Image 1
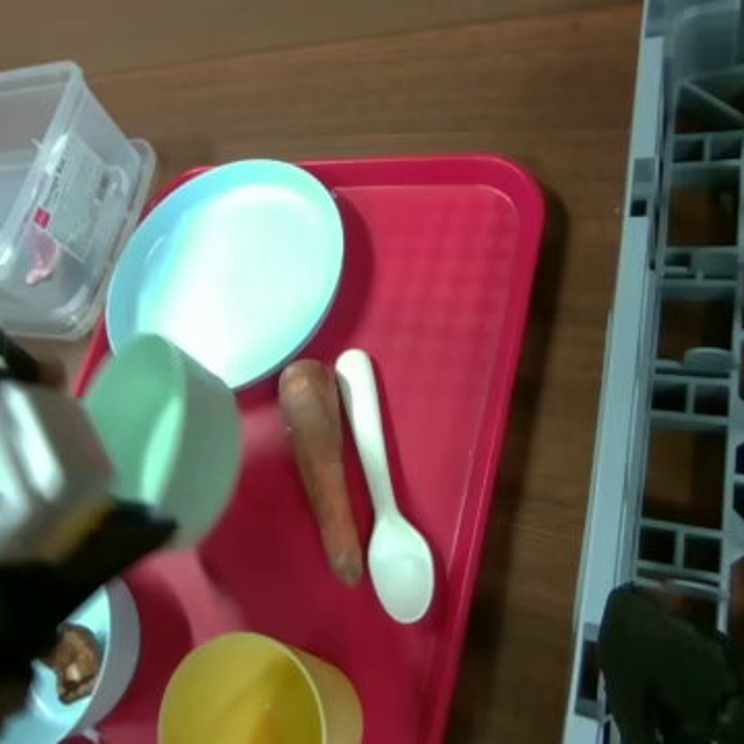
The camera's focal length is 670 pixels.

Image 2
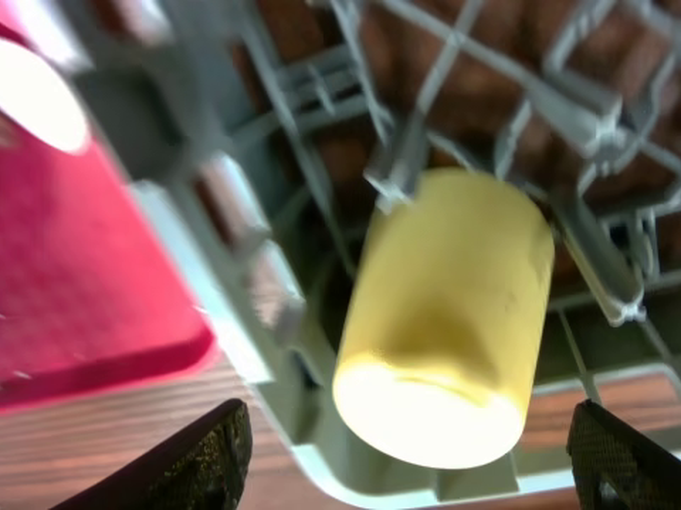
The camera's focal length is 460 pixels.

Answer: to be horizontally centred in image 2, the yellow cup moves left.
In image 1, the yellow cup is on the left.
